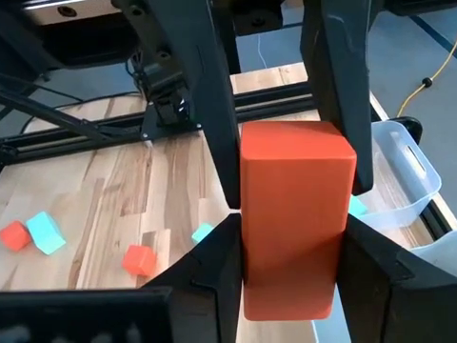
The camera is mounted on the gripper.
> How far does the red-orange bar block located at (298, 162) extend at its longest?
It measures roughly 6.6 centimetres.
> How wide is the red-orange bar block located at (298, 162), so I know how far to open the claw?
About 2.9 centimetres.
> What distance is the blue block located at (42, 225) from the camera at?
The camera is 48.5 centimetres from the blue block located at (42, 225).
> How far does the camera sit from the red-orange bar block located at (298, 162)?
Its depth is about 7.9 centimetres.
